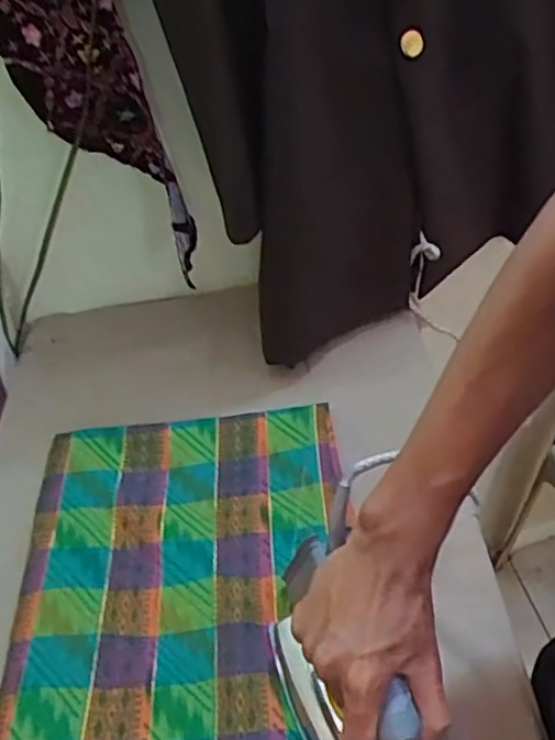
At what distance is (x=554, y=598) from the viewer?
4.523 feet

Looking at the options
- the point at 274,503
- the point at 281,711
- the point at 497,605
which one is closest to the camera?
the point at 281,711

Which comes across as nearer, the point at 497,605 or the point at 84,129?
the point at 497,605

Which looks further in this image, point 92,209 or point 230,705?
point 92,209

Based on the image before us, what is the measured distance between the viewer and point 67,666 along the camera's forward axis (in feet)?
1.676

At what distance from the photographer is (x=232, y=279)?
35.46 inches

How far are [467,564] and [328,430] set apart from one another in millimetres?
180

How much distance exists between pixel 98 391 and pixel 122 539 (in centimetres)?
23.2

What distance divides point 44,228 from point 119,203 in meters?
0.081

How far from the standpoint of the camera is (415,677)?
41.4 cm

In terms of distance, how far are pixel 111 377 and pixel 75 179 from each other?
213mm

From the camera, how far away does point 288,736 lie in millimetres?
474

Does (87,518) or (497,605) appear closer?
(497,605)

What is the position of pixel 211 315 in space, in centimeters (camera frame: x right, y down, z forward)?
(-7.8, -6.5, 84.9)

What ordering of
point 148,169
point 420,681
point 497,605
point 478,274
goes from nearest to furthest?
point 420,681 → point 497,605 → point 148,169 → point 478,274

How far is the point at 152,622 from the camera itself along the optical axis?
0.551 meters

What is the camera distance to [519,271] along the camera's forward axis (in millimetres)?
385

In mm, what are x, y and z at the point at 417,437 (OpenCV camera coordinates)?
(86, 42, 425)

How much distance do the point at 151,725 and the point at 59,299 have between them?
522mm

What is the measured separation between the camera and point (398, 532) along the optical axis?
42.0 cm

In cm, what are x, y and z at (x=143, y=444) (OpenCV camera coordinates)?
(-12.8, 7.3, 68.0)

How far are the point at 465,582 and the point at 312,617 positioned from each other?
0.579 feet

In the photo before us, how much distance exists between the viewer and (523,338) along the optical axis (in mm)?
382
